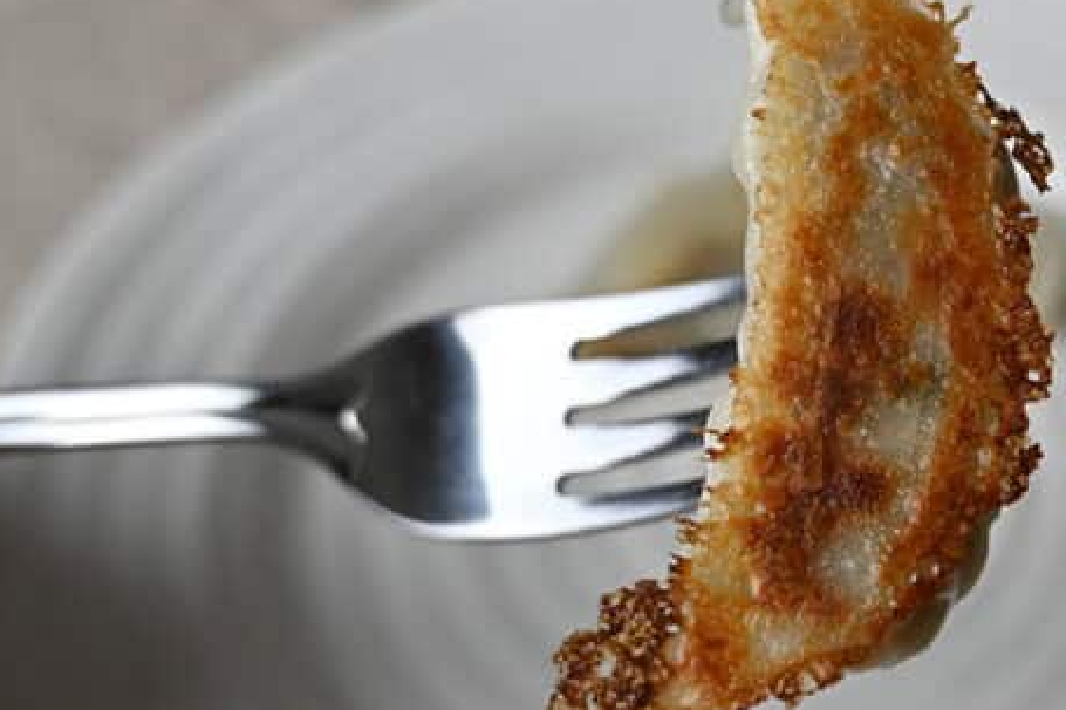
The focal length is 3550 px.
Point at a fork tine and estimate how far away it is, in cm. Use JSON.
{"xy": [633, 308], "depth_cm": 38.0}
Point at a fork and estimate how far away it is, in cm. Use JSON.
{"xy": [373, 413], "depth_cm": 38.9}
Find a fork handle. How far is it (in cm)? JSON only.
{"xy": [10, 422], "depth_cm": 37.8}
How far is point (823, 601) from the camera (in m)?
0.334
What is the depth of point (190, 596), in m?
0.403
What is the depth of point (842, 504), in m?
0.336
